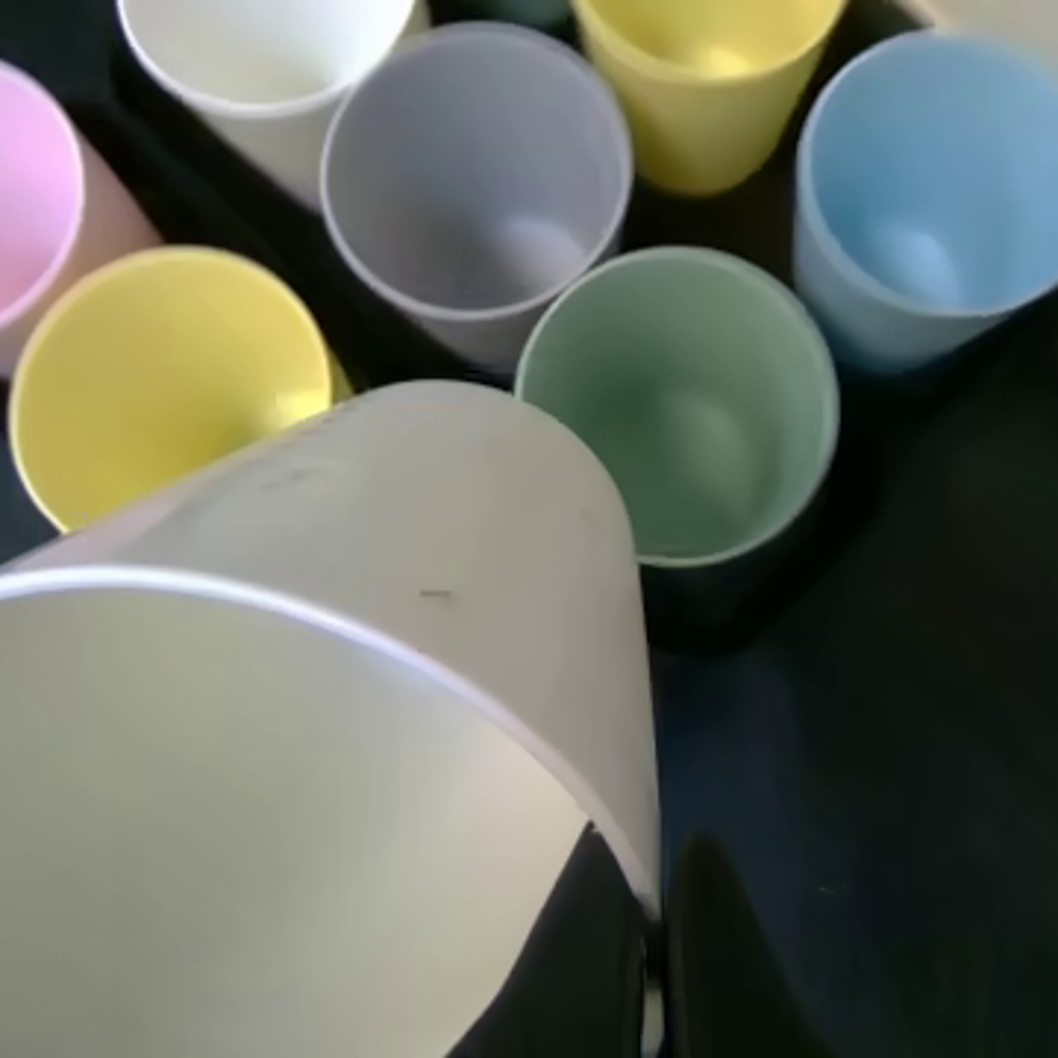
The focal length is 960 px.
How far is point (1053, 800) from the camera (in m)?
0.31
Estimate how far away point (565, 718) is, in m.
0.08
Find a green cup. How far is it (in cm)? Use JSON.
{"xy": [677, 398], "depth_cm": 31.2}
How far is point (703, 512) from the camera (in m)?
0.32
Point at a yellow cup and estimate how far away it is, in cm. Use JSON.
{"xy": [168, 371], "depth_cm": 25.2}
